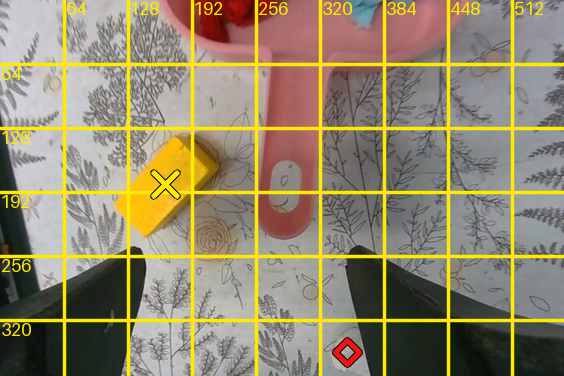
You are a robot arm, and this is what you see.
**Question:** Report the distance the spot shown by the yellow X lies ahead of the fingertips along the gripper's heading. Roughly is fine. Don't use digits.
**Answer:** forty-seven millimetres

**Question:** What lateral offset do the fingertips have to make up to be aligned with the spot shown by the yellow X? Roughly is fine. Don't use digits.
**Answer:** left forty millimetres

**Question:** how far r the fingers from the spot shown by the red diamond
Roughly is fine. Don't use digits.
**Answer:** ninety-four millimetres

